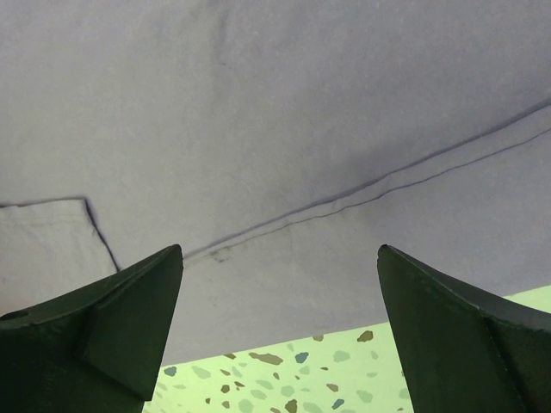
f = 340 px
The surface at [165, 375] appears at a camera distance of 35.1 centimeters.
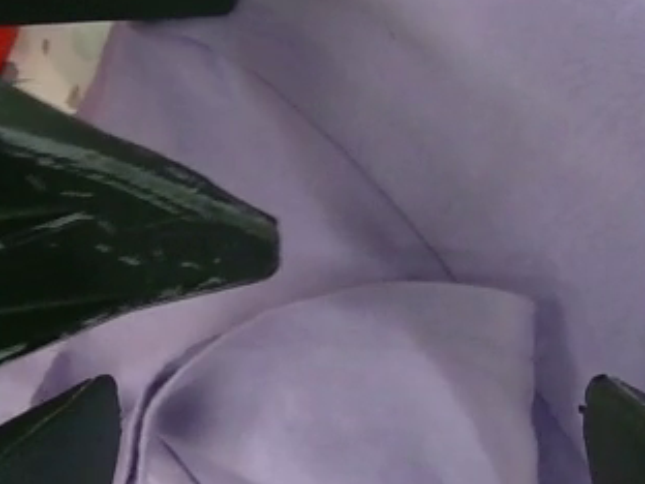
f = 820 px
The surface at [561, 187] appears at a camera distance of 16.9 centimeters.
